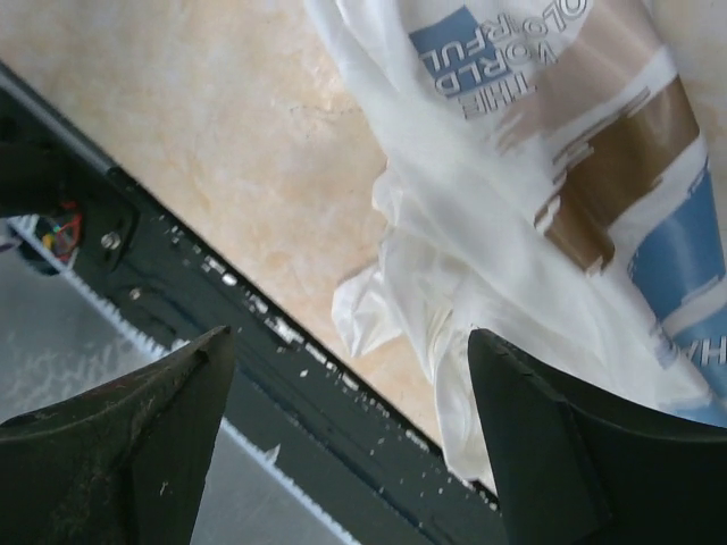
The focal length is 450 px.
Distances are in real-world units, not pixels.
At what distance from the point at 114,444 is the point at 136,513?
0.018 meters

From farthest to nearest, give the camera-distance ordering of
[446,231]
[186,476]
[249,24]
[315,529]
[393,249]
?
[315,529] → [249,24] → [393,249] → [446,231] → [186,476]

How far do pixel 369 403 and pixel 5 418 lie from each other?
0.479 meters

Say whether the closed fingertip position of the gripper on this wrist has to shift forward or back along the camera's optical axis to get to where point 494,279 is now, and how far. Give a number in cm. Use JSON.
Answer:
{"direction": "forward", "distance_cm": 5.2}

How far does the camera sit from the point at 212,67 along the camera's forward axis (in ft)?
1.045

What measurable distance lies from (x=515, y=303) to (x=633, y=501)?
0.139 meters

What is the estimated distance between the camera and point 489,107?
194 millimetres

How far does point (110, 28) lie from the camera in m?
0.345

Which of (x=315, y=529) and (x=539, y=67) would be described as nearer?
(x=539, y=67)

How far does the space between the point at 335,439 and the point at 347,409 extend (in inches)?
1.24

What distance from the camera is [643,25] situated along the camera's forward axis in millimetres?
205

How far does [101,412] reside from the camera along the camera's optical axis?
0.256 feet

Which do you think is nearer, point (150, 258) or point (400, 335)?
point (400, 335)

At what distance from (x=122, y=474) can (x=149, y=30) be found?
357mm

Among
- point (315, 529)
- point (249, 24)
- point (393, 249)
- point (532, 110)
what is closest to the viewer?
point (532, 110)

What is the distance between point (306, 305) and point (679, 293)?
0.232 m

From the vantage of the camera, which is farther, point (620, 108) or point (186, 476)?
point (620, 108)

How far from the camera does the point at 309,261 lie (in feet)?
1.070

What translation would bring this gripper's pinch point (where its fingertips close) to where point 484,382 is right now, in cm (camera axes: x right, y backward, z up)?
(3.9, 1.8, -1.1)

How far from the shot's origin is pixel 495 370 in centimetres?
12.0

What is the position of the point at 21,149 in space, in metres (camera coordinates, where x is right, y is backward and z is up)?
(-0.280, -0.360, 0.104)

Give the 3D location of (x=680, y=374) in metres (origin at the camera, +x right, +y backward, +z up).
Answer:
(0.135, -0.187, -0.042)

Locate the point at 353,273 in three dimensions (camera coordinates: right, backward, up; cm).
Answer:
(-0.7, -31.5, 0.2)

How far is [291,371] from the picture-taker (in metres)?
0.354

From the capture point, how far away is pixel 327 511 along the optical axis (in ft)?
1.216

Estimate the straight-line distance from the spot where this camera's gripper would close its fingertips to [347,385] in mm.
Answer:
199

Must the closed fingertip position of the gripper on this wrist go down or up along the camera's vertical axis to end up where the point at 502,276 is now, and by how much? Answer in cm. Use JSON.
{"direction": "up", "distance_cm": 2.0}
